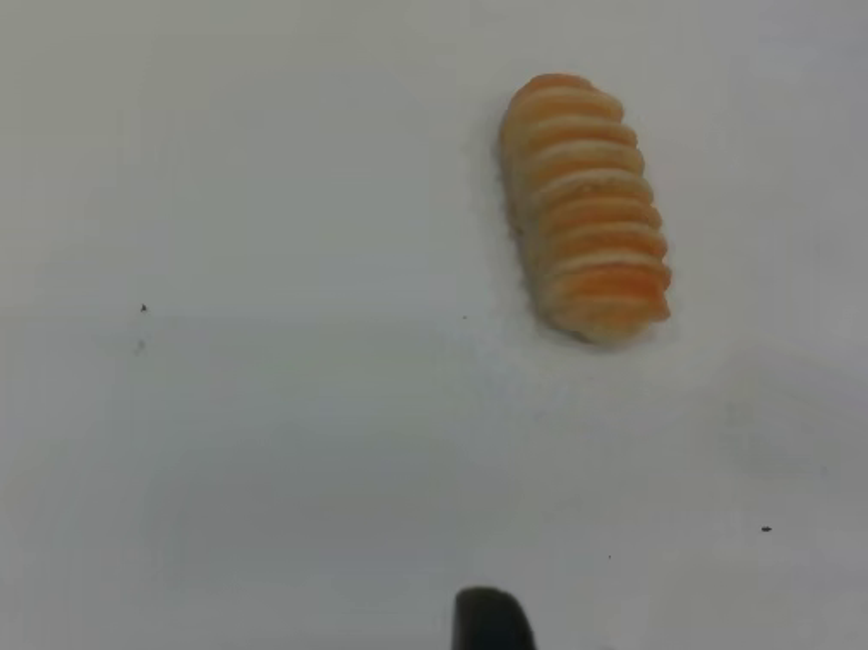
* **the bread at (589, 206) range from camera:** 48.0 cm
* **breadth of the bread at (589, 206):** 6.6 cm
